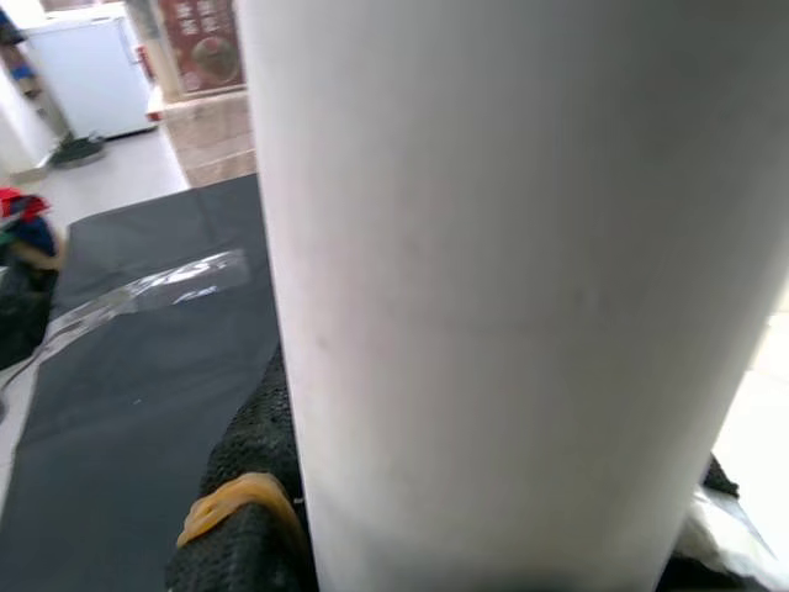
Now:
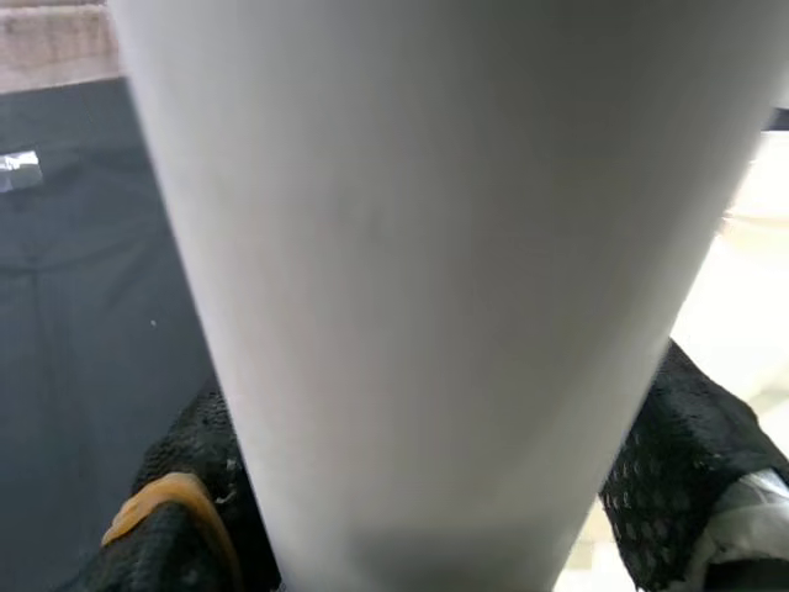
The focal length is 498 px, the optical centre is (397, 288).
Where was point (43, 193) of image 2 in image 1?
[239, 294]
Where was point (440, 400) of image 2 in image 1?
out of view
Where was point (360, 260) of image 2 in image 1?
out of view
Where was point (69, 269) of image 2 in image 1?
[266, 377]
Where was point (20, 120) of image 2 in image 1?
[216, 217]
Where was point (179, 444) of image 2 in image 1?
on the gripper
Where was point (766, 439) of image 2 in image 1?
out of view
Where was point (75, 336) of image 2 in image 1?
hidden
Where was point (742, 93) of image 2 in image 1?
out of view
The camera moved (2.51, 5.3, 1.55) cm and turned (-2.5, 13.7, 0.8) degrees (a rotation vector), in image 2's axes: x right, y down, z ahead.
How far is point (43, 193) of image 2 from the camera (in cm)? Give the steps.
Match in image 1: (239, 294)
Lens distortion: small
Without the rotation = (239, 294) rotated by (2.5, -13.7, -0.8) degrees = (94, 275)
Parallax in y = 275 - 193 = 82 px
Pixels from centre = 275 - 288 = -13 px
Depth = (focal length * move down - pixels from centre * move ahead) / parallax = (498 * 5.3 - (-13) * 1.55) / 82 = (2639.4 - (-20.15)) / 82 = 2659.55 / 82 = 32.4 cm
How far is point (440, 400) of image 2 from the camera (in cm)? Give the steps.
Match in image 1: out of view, so can't triangulate
Depth by eye: about 5.2 cm
